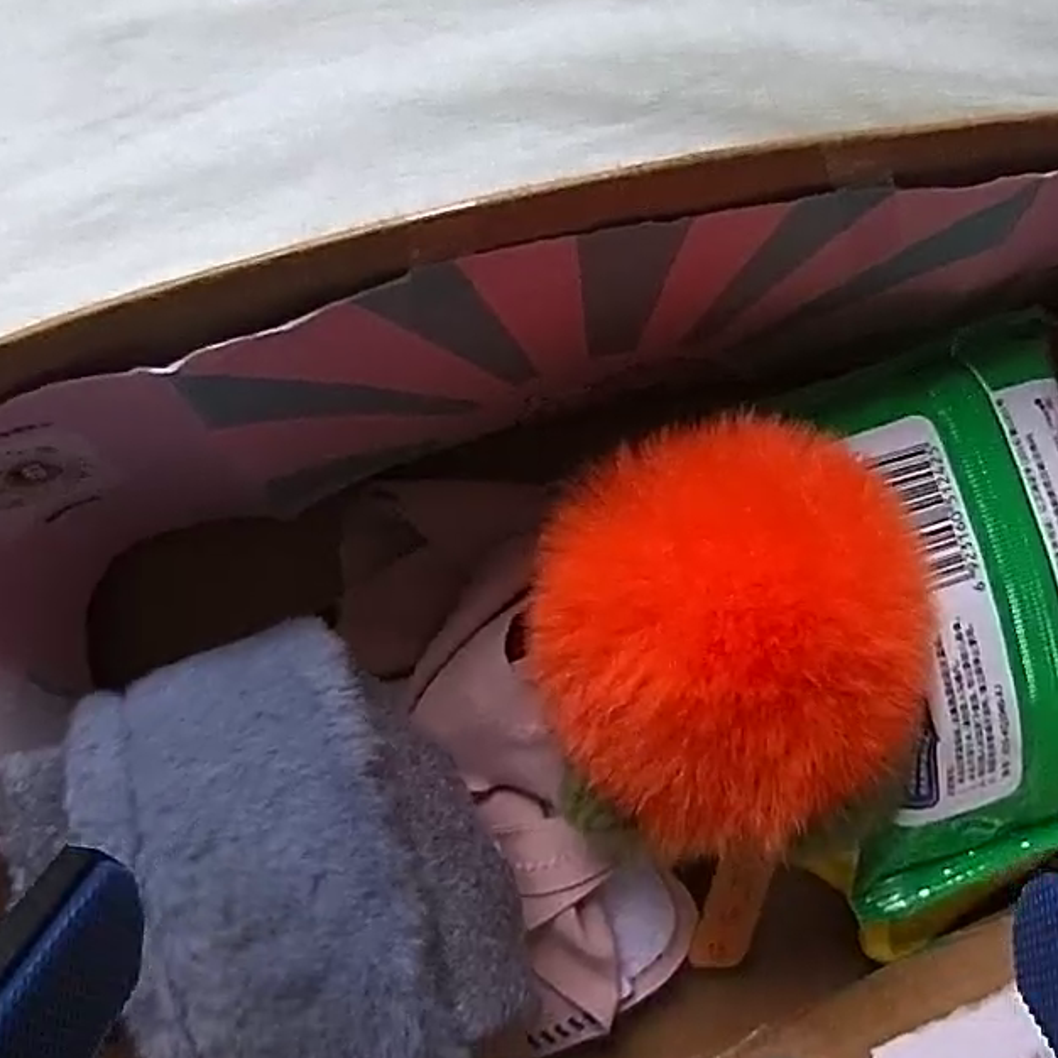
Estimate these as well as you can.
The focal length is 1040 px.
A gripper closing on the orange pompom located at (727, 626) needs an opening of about 7.0 centimeters.
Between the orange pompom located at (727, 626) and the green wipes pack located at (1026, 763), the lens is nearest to the orange pompom.
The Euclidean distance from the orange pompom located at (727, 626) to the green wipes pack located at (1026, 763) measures 8.0 centimeters.
